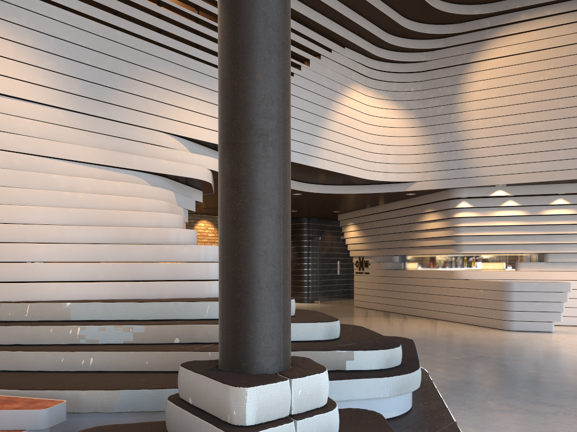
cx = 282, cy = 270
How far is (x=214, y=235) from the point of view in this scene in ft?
43.7

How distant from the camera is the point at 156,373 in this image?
3.95m

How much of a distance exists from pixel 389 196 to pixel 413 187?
0.95 meters

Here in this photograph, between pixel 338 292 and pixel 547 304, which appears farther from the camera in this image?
pixel 338 292

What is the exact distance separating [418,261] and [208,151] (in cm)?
686

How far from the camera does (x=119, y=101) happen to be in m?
5.70

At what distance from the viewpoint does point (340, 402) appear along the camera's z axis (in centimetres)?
382

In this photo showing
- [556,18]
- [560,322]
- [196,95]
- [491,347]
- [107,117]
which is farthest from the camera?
[560,322]

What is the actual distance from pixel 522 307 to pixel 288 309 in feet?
25.8

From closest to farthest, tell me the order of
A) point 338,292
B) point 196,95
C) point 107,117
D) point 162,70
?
1. point 107,117
2. point 162,70
3. point 196,95
4. point 338,292

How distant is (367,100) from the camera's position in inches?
379

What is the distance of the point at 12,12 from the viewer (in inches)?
190

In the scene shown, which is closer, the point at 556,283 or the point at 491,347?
the point at 491,347

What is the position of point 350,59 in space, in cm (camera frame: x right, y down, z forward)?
(125, -388, 918)

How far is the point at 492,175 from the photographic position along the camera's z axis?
9.29 meters

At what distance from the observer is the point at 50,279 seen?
4596 mm

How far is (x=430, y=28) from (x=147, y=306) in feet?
26.2

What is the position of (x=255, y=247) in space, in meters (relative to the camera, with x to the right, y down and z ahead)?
(-0.13, -0.11, 2.40)

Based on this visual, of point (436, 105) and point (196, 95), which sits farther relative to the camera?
point (436, 105)

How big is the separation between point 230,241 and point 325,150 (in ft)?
21.6

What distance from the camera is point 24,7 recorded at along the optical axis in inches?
194

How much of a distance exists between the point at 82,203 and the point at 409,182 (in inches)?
267

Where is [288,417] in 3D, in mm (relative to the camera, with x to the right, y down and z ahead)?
(25, 683, 2298)
